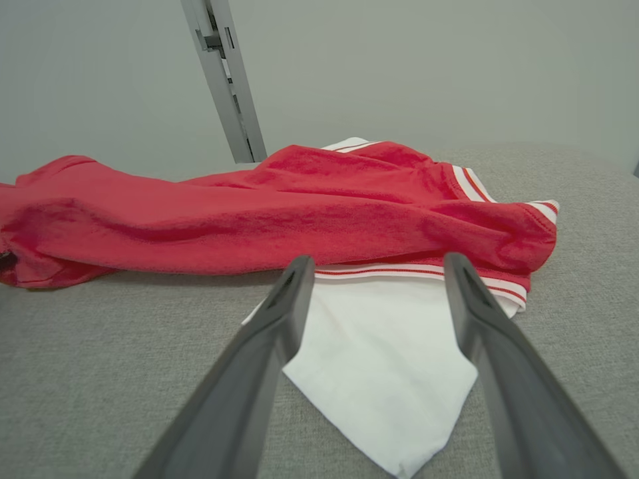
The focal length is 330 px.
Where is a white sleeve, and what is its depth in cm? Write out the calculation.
Pixel: (373, 359)
Edges: (354, 446), (418, 263)
Apparent size = √((418 − 354)² + (446 − 263)²) = 194 px
Physical size ≈ 11.2 cm
Distance = focal length × physical size / apparent size = 330 × 11.2 / 194 = 19.1 cm
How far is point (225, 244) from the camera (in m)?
0.226
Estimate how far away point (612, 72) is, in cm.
68.8
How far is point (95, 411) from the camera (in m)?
0.170
